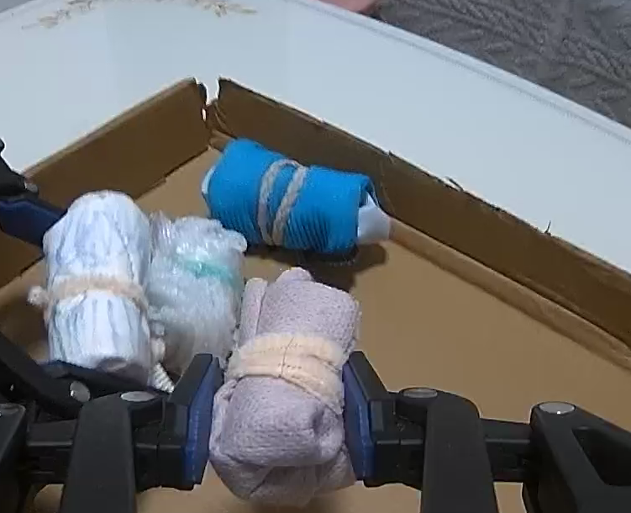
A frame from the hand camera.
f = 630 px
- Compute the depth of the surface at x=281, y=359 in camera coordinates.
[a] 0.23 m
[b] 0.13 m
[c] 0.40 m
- b
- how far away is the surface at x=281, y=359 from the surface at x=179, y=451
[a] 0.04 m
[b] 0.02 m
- a
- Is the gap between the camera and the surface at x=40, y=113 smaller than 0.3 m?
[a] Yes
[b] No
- b
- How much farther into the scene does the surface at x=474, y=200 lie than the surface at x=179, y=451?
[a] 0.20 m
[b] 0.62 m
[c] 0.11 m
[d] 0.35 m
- a
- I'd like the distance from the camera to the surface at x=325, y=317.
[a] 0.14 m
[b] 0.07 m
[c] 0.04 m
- a
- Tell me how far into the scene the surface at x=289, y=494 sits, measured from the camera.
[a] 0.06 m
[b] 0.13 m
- b
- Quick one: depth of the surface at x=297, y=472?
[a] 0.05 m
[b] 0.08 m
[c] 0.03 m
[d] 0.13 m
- d
